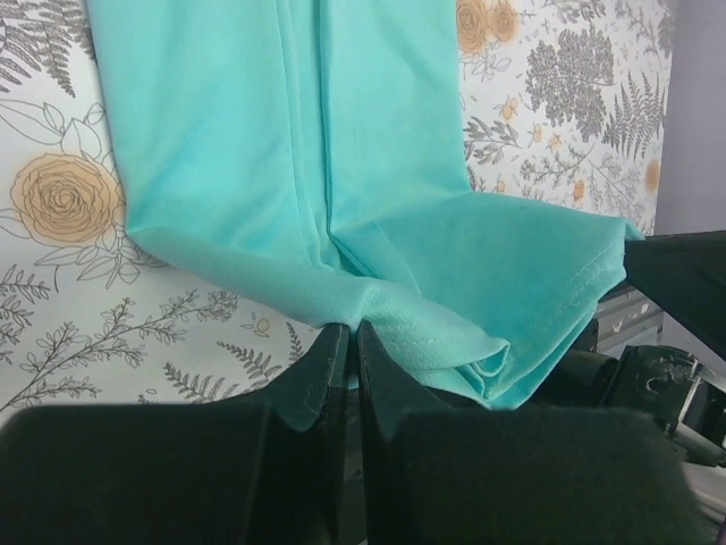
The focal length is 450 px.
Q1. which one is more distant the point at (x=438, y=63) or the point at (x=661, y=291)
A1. The point at (x=438, y=63).

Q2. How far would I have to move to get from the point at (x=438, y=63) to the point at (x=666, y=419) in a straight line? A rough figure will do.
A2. 12 in.

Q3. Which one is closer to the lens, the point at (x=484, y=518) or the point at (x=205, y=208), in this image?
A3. The point at (x=484, y=518).

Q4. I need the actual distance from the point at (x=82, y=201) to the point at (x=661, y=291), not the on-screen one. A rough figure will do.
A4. 11 in.

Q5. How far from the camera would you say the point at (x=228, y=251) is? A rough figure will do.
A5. 8 in.

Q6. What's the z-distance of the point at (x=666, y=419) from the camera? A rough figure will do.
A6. 13 in.

